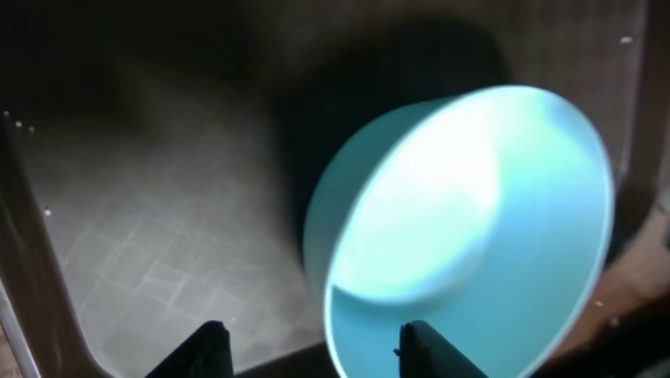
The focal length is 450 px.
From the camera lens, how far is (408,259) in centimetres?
19.9

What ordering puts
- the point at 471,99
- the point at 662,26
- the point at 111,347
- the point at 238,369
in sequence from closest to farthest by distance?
the point at 471,99 → the point at 111,347 → the point at 238,369 → the point at 662,26

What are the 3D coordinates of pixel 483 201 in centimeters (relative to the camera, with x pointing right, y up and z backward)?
(6.8, -0.6, -20.7)

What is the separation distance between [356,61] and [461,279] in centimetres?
11.3

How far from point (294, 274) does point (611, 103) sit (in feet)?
0.596

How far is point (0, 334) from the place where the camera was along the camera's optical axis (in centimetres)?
13.5

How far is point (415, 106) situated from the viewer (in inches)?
6.17

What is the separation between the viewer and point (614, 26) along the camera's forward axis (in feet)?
0.706

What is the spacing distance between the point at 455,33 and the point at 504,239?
0.305 ft

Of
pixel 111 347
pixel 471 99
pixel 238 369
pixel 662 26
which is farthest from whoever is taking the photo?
pixel 662 26

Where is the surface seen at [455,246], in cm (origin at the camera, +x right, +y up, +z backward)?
(5.5, -2.6, -20.8)

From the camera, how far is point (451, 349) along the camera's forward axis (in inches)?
3.05

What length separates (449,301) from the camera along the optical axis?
0.207 m

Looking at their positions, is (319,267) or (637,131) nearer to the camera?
(319,267)

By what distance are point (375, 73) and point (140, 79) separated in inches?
3.23

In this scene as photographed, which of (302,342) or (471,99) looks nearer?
(471,99)

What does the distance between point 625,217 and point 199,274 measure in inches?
9.02

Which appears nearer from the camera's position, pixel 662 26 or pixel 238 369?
pixel 238 369

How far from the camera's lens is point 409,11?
165 millimetres

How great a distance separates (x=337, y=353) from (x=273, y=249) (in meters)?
0.047

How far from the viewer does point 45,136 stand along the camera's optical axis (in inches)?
4.87

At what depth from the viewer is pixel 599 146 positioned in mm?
158

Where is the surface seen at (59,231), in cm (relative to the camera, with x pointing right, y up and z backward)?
(-8.5, -1.3, -13.2)
